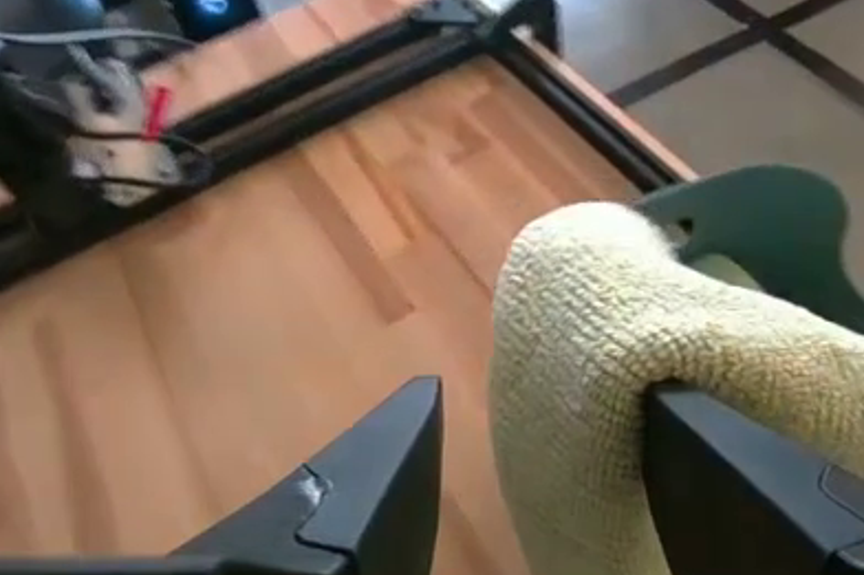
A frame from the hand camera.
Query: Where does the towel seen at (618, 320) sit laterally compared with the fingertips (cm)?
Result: right 0.9 cm
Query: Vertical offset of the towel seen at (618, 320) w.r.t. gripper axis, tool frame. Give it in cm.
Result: up 1.3 cm
